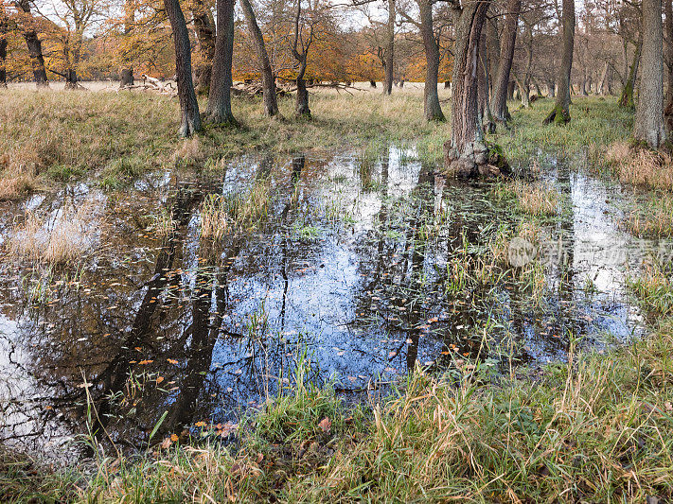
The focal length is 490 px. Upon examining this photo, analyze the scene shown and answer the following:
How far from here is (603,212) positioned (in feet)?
28.2

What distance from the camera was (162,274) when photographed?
6.05m

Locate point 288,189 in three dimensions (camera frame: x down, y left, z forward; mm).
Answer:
(-1383, 1068, 10766)

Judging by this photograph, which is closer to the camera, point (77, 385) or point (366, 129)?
point (77, 385)

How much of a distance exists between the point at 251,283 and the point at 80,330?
189 cm

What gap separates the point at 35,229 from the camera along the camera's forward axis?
23.0 feet

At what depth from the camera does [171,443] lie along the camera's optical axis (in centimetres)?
313

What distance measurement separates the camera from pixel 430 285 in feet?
19.0

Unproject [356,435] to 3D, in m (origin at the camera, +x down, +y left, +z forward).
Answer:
(1.15, -0.13, 3.04)

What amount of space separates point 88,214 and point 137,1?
14.1m

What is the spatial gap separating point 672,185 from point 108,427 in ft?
35.4

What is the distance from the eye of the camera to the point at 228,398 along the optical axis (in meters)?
3.62

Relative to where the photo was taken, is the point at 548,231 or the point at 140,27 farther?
the point at 140,27

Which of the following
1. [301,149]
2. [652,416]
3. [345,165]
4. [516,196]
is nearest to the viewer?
[652,416]

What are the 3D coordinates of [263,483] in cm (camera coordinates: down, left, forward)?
(127, 40, 267)

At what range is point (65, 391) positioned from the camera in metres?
3.66

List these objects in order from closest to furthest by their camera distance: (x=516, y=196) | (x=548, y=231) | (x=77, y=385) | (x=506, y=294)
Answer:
(x=77, y=385) → (x=506, y=294) → (x=548, y=231) → (x=516, y=196)

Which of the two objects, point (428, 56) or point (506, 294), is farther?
point (428, 56)

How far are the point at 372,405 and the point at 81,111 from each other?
14951 millimetres

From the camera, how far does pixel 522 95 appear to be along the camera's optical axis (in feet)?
110

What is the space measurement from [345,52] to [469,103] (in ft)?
88.3

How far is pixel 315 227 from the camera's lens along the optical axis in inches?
317

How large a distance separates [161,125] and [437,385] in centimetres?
1465
